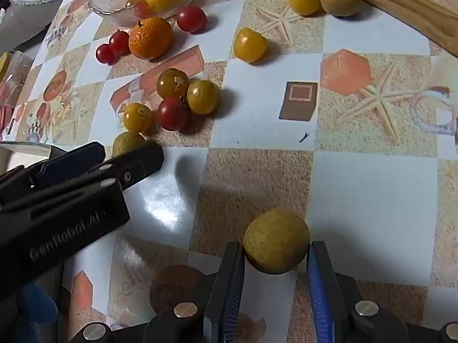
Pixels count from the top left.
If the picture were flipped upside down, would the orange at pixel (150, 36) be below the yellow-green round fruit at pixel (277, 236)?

yes

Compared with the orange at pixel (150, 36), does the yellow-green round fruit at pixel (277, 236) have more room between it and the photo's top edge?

yes

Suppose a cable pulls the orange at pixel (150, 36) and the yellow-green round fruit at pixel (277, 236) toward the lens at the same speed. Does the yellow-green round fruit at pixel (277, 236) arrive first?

yes

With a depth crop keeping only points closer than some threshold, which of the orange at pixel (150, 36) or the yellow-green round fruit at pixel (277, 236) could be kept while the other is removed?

the yellow-green round fruit

